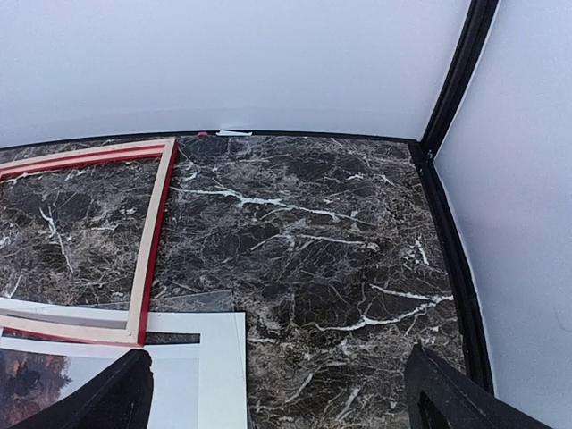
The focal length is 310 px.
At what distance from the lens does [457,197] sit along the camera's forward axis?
47.1 centimetres

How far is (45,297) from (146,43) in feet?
1.348

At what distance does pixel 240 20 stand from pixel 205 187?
258 millimetres

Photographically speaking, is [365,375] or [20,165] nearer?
[365,375]

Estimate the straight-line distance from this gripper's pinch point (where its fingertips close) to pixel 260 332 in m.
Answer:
0.243

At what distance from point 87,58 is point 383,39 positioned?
1.622 feet

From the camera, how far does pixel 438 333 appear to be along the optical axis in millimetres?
316

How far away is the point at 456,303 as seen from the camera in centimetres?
34.9

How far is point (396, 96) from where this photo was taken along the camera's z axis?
48.2 cm

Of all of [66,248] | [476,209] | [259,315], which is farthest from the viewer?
[476,209]

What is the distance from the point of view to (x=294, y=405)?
0.275m

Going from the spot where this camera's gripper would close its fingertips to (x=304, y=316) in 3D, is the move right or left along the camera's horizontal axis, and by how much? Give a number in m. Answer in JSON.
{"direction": "right", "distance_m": 0.030}

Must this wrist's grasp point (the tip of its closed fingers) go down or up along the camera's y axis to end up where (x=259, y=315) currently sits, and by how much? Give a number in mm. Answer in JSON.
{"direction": "down", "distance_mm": 62}

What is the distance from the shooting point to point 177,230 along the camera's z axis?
15.79 inches

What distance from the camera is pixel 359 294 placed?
13.83 inches

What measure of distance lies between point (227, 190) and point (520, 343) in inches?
18.00

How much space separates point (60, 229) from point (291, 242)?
1.178 ft

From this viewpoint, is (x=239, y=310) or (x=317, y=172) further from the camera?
(x=317, y=172)

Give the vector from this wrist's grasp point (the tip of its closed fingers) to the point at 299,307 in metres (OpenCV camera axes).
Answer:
(0.025, 0.055, 0.248)

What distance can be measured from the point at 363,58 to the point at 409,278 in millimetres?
338

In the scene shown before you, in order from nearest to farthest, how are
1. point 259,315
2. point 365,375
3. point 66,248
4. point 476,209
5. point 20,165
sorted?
point 365,375
point 259,315
point 66,248
point 476,209
point 20,165

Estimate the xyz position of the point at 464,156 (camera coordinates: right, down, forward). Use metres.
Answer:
(0.317, -0.099, 0.449)

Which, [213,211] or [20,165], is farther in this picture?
[20,165]

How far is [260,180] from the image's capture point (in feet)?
1.496

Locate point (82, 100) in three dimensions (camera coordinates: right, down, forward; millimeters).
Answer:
(-374, -219, 477)

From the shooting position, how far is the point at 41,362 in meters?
0.273

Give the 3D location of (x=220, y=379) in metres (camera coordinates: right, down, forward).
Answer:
(-0.060, 0.172, 0.285)
